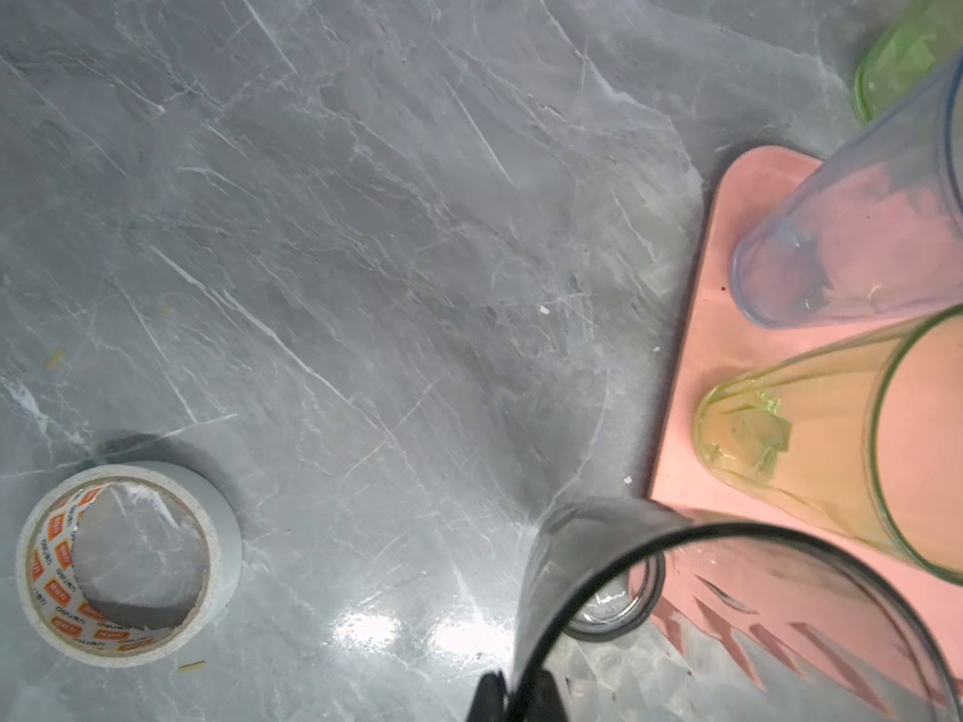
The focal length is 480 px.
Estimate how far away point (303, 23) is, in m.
0.26
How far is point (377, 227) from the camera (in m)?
0.26
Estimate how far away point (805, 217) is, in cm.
21.6
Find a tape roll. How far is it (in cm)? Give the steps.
Pixel: (70, 622)
Endpoints: (120, 464), (138, 664)
Apparent size = √((138 − 120)² + (664 − 464)²) = 201 px
Actual size ≈ 9.1 cm
Depth = focal length × actual size / apparent size = 480 × 9.1 / 201 = 21.7 cm
